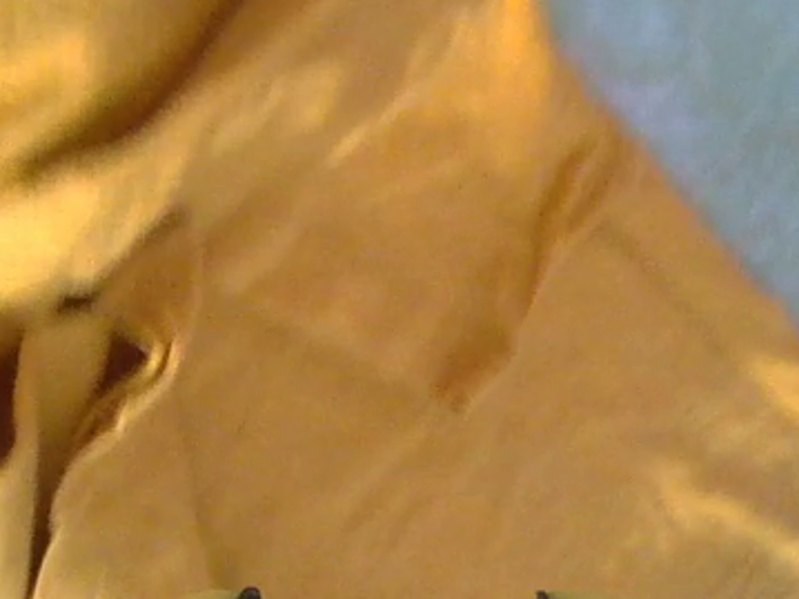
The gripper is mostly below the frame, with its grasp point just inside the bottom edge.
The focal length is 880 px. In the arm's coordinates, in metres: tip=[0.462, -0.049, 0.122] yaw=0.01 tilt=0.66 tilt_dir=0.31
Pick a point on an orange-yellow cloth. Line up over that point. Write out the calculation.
Orange-yellow cloth: pixel (412, 326)
Spot straight below the gripper: (123, 343)
Offset right in the image: about 0.083 m
Offset up in the image: about -0.021 m
Image right, in the arm's axes = (cos(yaw), sin(yaw)) = (cos(0.01), sin(0.01)) = (1.000, 0.010)
Image up, in the arm's axes = (-sin(yaw), cos(yaw)) = (-0.010, 1.000)
Move = offset right * image right + offset up * image up = 0.083 * (1.000, 0.010) + (-0.021) * (-0.010, 1.000) = (0.083, -0.020) m
Goal = tip + move = (0.462, -0.049) + (0.083, -0.020) = (0.545, -0.069) m
Length of the move = sqrt(0.083^2 + (-0.020)^2) = 0.085 m
Lined up to begin with (within 0.02 m)? 0.085 >= 0.02, so no
